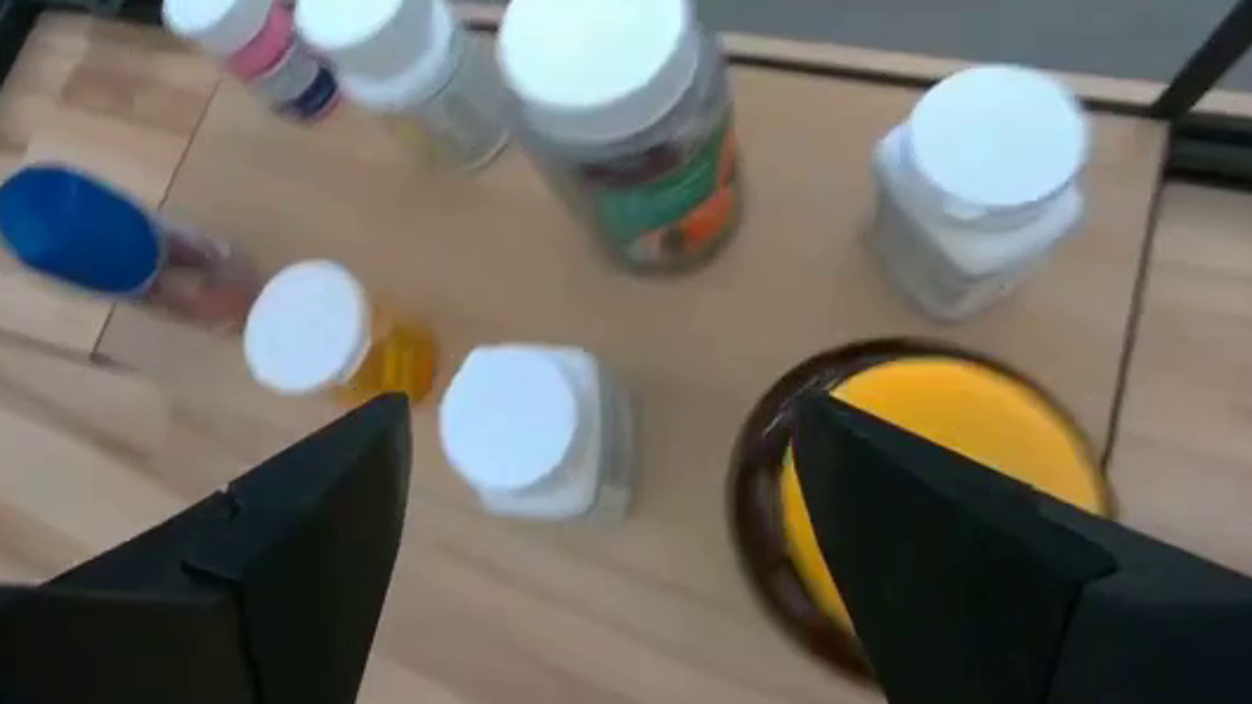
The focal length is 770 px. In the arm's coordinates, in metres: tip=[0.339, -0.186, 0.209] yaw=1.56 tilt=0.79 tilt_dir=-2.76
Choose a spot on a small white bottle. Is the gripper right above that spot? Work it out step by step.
Small white bottle: pixel (979, 164)
Going straight down, the gripper lands at: (764, 520)
Error right in the picture ≈ 0.070 m
Error up in the picture ≈ 0.074 m
Picture right, in the arm's axes = (cos(yaw), sin(yaw)) = (cos(1.56), sin(1.56)) = (0.011, 1.000)
Picture up, in the arm's axes = (-sin(yaw), cos(yaw)) = (-1.000, 0.011)
Move = error right × picture right + error up × picture up = 0.070 × (0.011, 1.000) + 0.074 × (-1.000, 0.011) = (-0.073, 0.071) m
New position = tip + move = (0.339, -0.186) + (-0.073, 0.071) = (0.266, -0.115) m
Length of the move = √((-0.073)² + 0.071²) = 0.102 m
Lined up (within 0.02 m)? 0.102 ≥ 0.02, so no
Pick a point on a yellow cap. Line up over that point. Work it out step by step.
Yellow cap: pixel (941, 395)
Going straight down, the gripper lands at: (764, 520)
Error right in the picture ≈ 0.046 m
Error up in the picture ≈ 0.007 m
Picture right, in the arm's axes = (cos(yaw), sin(yaw)) = (cos(1.56), sin(1.56)) = (0.011, 1.000)
Picture up, in the arm's axes = (-sin(yaw), cos(yaw)) = (-1.000, 0.011)
Move = error right × picture right + error up × picture up = 0.046 × (0.011, 1.000) + 0.007 × (-1.000, 0.011) = (-0.006, 0.046) m
New position = tip + move = (0.339, -0.186) + (-0.006, 0.046) = (0.333, -0.140) m
Length of the move = √((-0.006)² + 0.046²) = 0.046 m
Lined up before the move (within 0.02 m)? 0.046 ≥ 0.02, so no
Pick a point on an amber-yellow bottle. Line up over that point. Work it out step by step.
Amber-yellow bottle: pixel (327, 343)
Going straight down, the gripper lands at: (764, 520)
Error right in the picture ≈ -0.124 m
Error up in the picture ≈ 0.051 m
Picture right, in the arm's axes = (cos(yaw), sin(yaw)) = (cos(1.56), sin(1.56)) = (0.011, 1.000)
Picture up, in the arm's axes = (-sin(yaw), cos(yaw)) = (-1.000, 0.011)
Move = error right × picture right + error up × picture up = -0.124 × (0.011, 1.000) + 0.051 × (-1.000, 0.011) = (-0.052, -0.123) m
New position = tip + move = (0.339, -0.186) + (-0.052, -0.123) = (0.287, -0.309) m
Length of the move = √((-0.052)² + (-0.123)²) = 0.134 m
Lined up before the move (within 0.02 m)? 0.134 ≥ 0.02, so no
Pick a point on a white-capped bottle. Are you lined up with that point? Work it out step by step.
White-capped bottle: pixel (374, 17)
Going straight down, the gripper lands at: (764, 520)
Error right in the picture ≈ -0.097 m
Error up in the picture ≈ 0.152 m
Picture right, in the arm's axes = (cos(yaw), sin(yaw)) = (cos(1.56), sin(1.56)) = (0.011, 1.000)
Picture up, in the arm's axes = (-sin(yaw), cos(yaw)) = (-1.000, 0.011)
Move = error right × picture right + error up × picture up = -0.097 × (0.011, 1.000) + 0.152 × (-1.000, 0.011) = (-0.153, -0.095) m
New position = tip + move = (0.339, -0.186) + (-0.153, -0.095) = (0.186, -0.281) m
Length of the move = √((-0.153)² + (-0.095)²) = 0.180 m
Lined up (within 0.02 m)? 0.180 ≥ 0.02, so no
